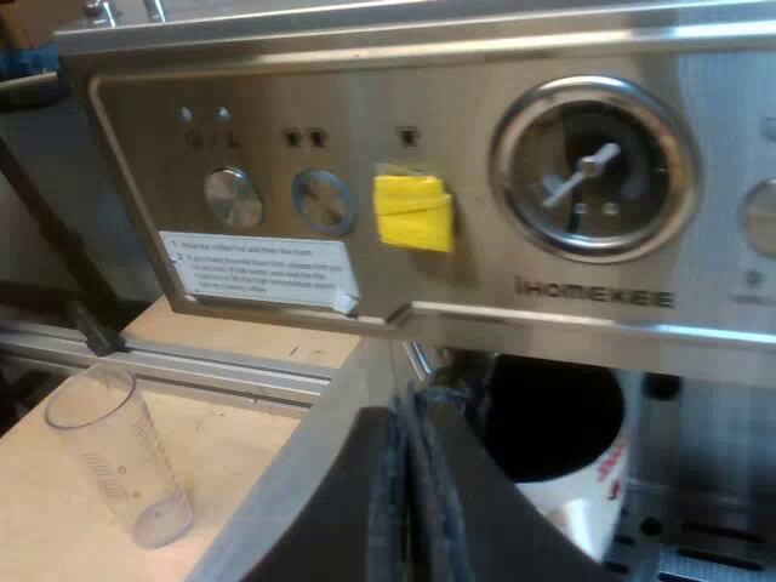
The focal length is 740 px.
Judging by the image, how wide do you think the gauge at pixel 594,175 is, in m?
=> 0.044 meters
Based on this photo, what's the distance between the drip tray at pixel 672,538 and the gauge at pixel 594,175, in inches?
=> 9.7 inches
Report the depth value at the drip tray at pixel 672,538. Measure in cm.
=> 35.2 centimeters
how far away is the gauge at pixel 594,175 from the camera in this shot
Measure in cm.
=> 16.8 centimeters
